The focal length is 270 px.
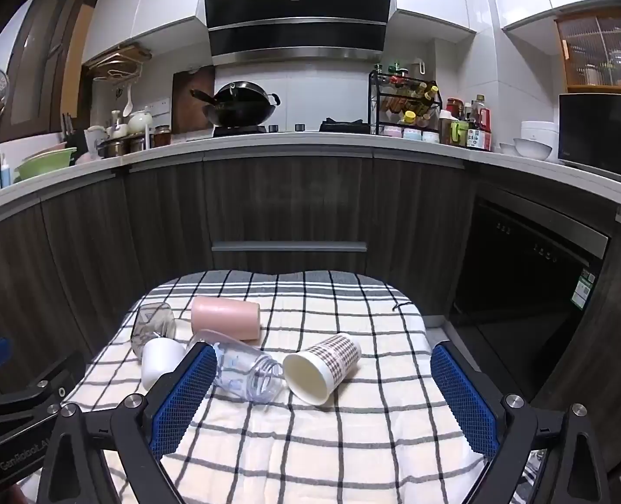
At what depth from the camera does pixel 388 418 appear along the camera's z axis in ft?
0.88

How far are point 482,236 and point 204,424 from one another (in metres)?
0.96

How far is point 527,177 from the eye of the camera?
54.2cm

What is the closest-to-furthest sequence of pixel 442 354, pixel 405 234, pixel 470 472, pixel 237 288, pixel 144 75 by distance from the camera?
1. pixel 442 354
2. pixel 470 472
3. pixel 237 288
4. pixel 405 234
5. pixel 144 75

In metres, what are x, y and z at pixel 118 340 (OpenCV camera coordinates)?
(-0.355, 0.154, 0.379)

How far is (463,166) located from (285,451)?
1.00 m

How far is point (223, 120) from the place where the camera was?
3.297 feet

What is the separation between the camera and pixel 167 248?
99.0cm

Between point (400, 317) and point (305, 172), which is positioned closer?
point (400, 317)

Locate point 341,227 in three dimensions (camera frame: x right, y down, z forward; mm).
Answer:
(111, -89, 951)

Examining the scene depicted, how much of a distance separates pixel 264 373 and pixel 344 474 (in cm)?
14.5

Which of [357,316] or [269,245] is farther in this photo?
[269,245]

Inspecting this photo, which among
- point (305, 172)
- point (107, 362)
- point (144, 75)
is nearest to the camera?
point (107, 362)

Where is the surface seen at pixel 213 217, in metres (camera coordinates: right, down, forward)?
(-0.360, -0.130, 0.941)

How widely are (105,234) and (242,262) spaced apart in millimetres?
567

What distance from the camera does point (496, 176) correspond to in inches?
27.39

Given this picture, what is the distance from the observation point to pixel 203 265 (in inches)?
39.96

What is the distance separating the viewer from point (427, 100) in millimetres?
1069

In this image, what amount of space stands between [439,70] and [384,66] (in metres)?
0.29

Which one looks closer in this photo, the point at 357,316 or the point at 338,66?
the point at 357,316

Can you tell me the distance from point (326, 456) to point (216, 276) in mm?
495

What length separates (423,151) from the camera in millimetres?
816

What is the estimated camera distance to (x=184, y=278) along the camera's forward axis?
2.021 feet
